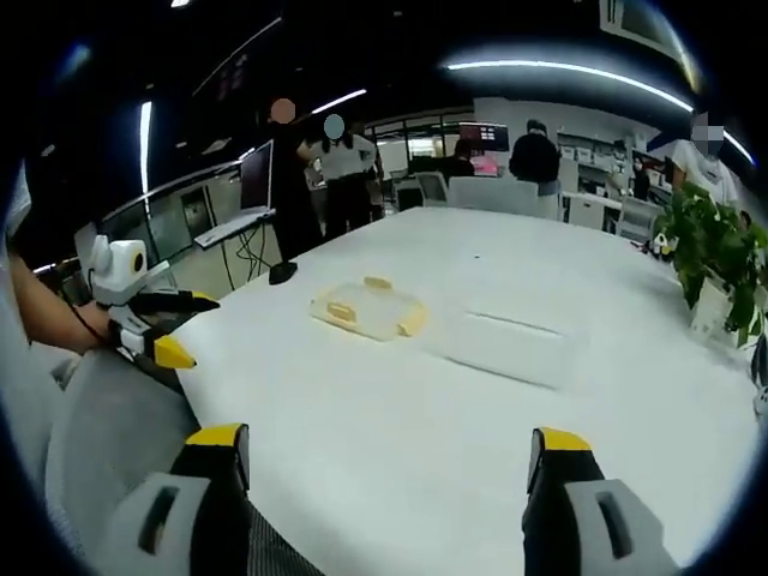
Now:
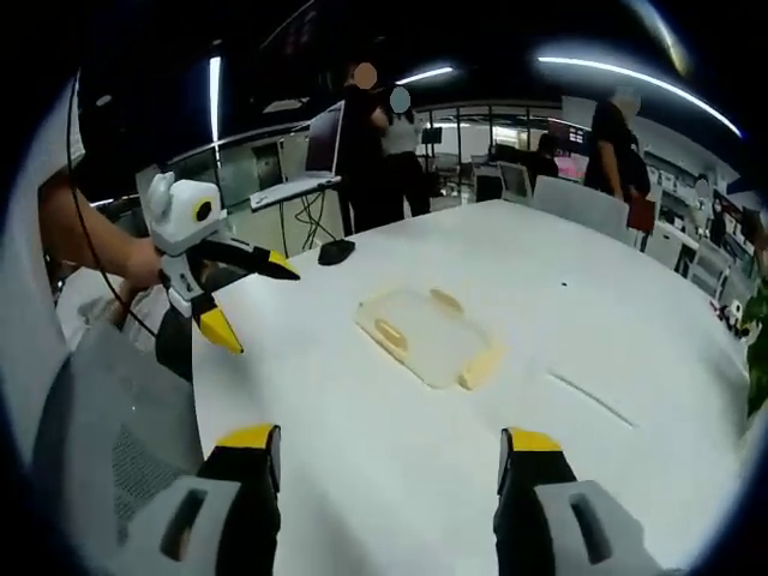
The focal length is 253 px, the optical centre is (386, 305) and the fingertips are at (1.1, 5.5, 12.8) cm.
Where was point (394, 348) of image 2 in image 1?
[344, 322]
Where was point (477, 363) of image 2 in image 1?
[412, 318]
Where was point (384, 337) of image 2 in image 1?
[336, 316]
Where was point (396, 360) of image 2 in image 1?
[348, 331]
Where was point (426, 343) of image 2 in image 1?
[370, 313]
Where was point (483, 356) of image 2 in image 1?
[416, 313]
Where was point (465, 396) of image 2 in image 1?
[406, 341]
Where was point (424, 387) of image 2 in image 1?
[373, 342]
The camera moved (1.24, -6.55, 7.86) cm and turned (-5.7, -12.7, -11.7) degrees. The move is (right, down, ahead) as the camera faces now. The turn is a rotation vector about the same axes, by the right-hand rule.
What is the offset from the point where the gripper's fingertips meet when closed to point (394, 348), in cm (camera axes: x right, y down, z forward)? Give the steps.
In image 1: (344, 322)
Lens distortion: small
Without the rotation = (344, 322) rotated by (5.7, 12.7, 11.7) degrees = (400, 294)
Shift in y = 294 - 348 = -54 px
Pixels from centre = 294 - 305 = -11 px
Depth = (focal length · move down - pixels from centre · move ahead) / shift = (253 · (-6.55) - (-11) · 7.86) / (-54) = (-1657.15 - (-86.46)) / (-54) = -1570.69 / (-54) = 29.1 cm
Right of the camera = (x - centre x) · depth / focal length = (394 - 386) · 29.1 / 253 = 0.9 cm
Down from the camera = (y - centre y) · depth / focal length = (348 - 305) · 29.1 / 253 = 4.9 cm
Offset = (right, down, depth) - fingertips = (0.9, 4.9, 29.1) - (1.1, 5.5, 12.8) = (-0.2, -0.6, 16.3) cm
Is that point where the fingertips would close? no
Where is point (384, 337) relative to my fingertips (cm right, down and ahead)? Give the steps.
In image 1: (336, 316)
Lens distortion: small
Without the rotation = (336, 316) rotated by (5.7, 12.7, 11.7) degrees = (394, 286)
Shift in y = 286 - 337 = -51 px
Pixels from centre = 286 - 305 = -19 px
Depth = (focal length · move down - pixels from centre · move ahead) / shift = (253 · (-6.55) - (-19) · 7.86) / (-51) = (-1657.15 - (-149.34)) / (-51) = -1507.81 / (-51) = 29.6 cm
Right of the camera = (x - centre x) · depth / focal length = (384 - 386) · 29.6 / 253 = -0.2 cm
Down from the camera = (y - centre y) · depth / focal length = (337 - 305) · 29.6 / 253 = 3.7 cm
Offset = (right, down, depth) - fingertips = (-0.2, 3.7, 29.6) - (1.1, 5.5, 12.8) = (-1.3, -1.8, 16.8) cm
Is that point where the fingertips would close? no
